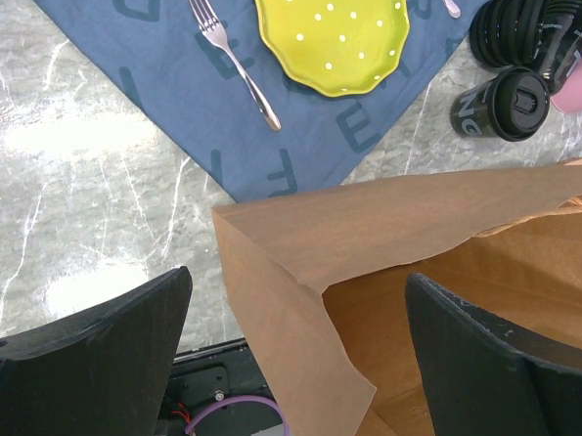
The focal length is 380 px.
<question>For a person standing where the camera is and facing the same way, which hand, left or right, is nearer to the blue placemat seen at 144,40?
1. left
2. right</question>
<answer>1</answer>
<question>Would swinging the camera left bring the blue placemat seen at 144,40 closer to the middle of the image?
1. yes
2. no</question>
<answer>1</answer>
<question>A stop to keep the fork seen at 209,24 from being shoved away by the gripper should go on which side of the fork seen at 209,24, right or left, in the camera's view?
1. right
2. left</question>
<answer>2</answer>
